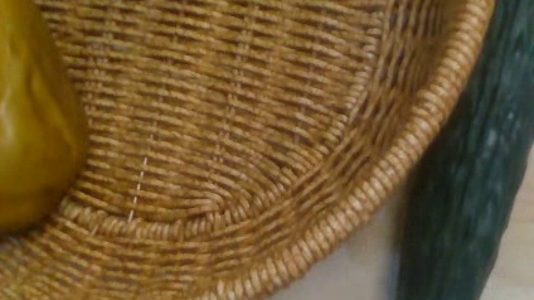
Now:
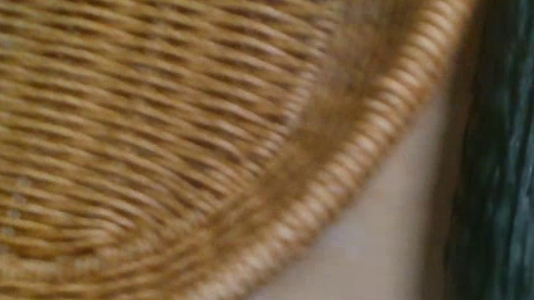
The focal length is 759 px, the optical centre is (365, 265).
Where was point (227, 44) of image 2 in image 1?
[298, 49]
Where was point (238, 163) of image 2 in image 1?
[311, 145]
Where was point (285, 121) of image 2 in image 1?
[346, 112]
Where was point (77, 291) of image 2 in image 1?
[192, 247]
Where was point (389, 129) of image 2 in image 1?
[428, 129]
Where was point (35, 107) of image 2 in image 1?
[149, 101]
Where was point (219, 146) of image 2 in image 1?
[296, 133]
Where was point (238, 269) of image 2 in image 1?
[326, 230]
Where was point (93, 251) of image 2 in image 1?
[203, 216]
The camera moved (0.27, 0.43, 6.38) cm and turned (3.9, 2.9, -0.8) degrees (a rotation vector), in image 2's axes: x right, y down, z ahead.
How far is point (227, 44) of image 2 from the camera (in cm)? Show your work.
Same point in image 1: (298, 49)
Lens distortion: small
With the camera's turn undone = (298, 49) rotated by (-3.9, -2.9, 0.8) degrees = (263, 102)
Shift in y = 102 − 44 = 58 px
Pixels from centre = 102 − 265 = -163 px
Depth = (focal length × move down − pixels from centre × move ahead) / shift = (759 × 0.43 − (-163) × 6.38) / 58 = (326.37 − (-1039.94)) / 58 = 1366.31 / 58 = 23.6 cm
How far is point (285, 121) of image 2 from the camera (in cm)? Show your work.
Same point in image 1: (346, 112)
Lens distortion: small
With the camera's turn undone = (346, 112) rotated by (-3.9, -2.9, 0.8) degrees = (310, 164)
Shift in y = 164 − 121 = 43 px
Pixels from centre = 164 − 265 = -101 px
Depth = (focal length × move down − pixels from centre × move ahead) / shift = (759 × 0.43 − (-101) × 6.38) / 43 = (326.37 − (-644.38)) / 43 = 970.75 / 43 = 22.6 cm
